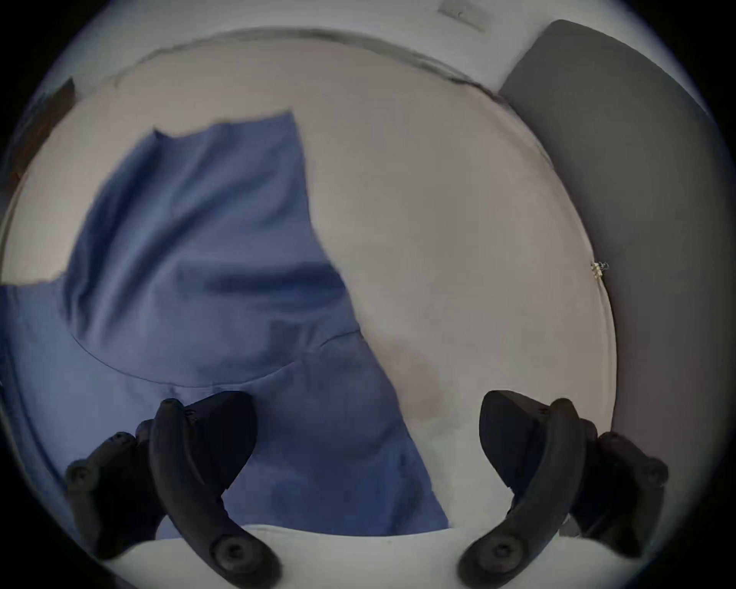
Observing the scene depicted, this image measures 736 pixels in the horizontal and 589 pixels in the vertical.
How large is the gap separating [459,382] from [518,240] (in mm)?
139

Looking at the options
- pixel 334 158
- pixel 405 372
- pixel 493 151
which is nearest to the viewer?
pixel 405 372

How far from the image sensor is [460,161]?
17.1 cm

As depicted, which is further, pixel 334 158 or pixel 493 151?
pixel 493 151

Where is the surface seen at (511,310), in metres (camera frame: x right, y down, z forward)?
(0.103, 0.011, 0.135)

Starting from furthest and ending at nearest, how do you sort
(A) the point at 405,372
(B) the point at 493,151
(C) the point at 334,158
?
(B) the point at 493,151
(C) the point at 334,158
(A) the point at 405,372

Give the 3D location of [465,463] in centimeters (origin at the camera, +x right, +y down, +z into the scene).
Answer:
(6.0, 10.3, 9.9)

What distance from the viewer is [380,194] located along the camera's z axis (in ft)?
0.427

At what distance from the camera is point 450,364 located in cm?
11.1

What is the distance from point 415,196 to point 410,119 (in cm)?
11.6

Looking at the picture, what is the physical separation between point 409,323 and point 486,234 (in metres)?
0.100

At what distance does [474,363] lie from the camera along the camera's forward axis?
0.115 m

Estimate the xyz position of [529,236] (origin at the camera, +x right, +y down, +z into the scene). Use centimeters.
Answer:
(16.1, -5.8, 17.3)

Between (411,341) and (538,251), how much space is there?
17.0cm

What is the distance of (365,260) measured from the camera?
11.6 cm

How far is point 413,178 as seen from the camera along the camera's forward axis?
0.143 metres

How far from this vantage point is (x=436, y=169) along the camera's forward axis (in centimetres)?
15.5

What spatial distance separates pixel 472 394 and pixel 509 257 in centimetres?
11.0

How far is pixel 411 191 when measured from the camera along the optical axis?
0.138m

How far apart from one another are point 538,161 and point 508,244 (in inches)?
12.50

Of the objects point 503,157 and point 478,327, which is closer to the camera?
point 478,327

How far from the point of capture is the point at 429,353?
0.111 meters
